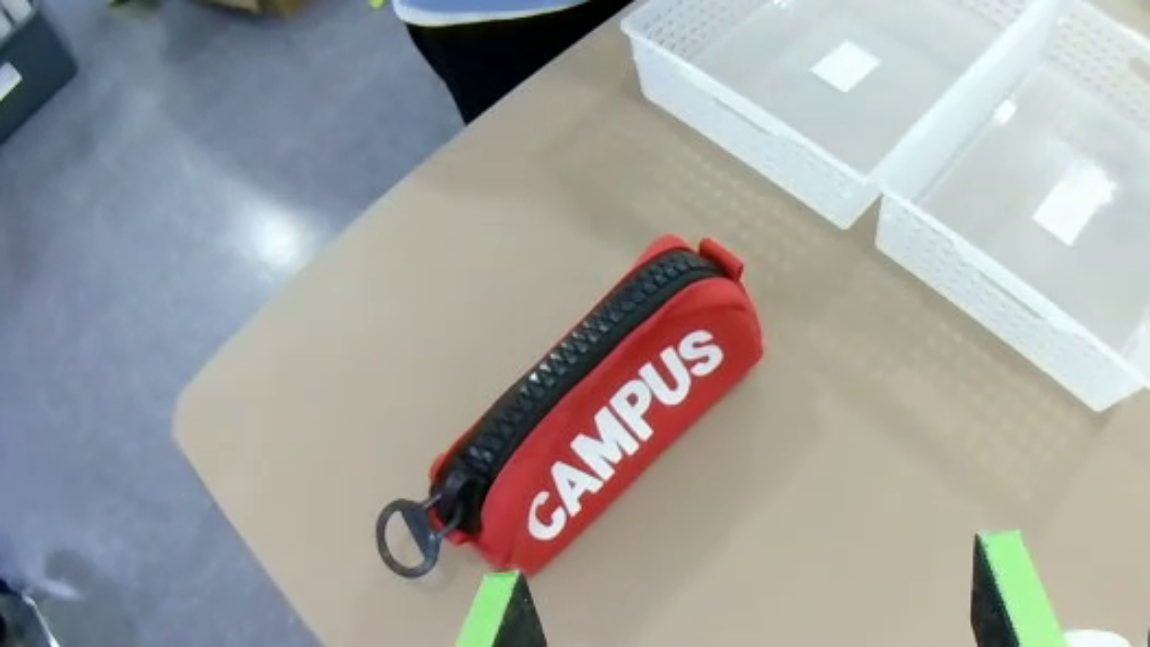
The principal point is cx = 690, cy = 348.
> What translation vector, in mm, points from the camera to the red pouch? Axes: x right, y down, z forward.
-14, -4, 427
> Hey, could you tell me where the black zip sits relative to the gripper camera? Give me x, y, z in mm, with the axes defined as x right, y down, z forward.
-109, 58, 380
